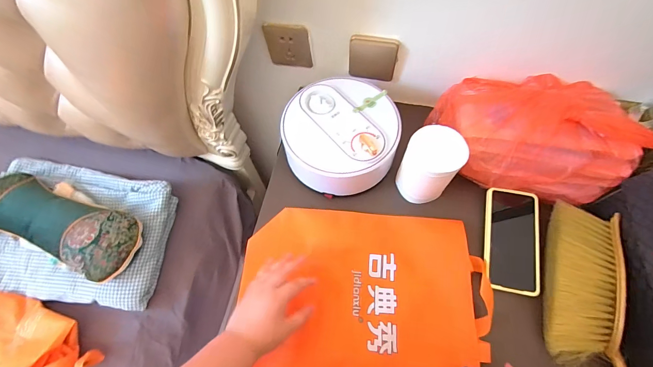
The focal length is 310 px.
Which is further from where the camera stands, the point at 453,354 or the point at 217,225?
the point at 217,225

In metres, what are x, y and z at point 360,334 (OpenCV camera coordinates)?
(0.051, 0.224, 0.458)

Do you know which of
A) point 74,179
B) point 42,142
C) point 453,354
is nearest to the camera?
point 453,354

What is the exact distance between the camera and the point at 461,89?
53.8 centimetres

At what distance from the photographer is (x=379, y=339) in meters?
0.454

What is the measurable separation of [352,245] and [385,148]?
0.168m

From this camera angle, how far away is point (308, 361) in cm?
45.1

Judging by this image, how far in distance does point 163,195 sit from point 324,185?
40.9cm

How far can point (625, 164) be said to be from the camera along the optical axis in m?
0.455

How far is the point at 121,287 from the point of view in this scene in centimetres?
66.3

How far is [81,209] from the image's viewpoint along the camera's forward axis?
27.74 inches

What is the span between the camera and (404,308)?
1.553 feet

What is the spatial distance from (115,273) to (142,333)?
153mm

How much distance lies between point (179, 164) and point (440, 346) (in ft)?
2.415

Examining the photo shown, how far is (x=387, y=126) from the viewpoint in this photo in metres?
0.512

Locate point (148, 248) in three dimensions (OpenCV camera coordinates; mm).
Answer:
(-387, 141, 683)

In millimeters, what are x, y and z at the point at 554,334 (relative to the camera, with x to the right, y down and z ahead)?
(327, 217, 440)

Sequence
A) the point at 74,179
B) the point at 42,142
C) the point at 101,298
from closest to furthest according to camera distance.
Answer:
the point at 101,298 < the point at 74,179 < the point at 42,142

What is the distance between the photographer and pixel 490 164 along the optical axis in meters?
0.493

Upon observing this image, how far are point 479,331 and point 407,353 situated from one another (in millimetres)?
114

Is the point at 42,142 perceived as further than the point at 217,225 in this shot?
Yes

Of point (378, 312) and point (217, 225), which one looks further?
point (217, 225)

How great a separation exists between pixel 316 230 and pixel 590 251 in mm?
417
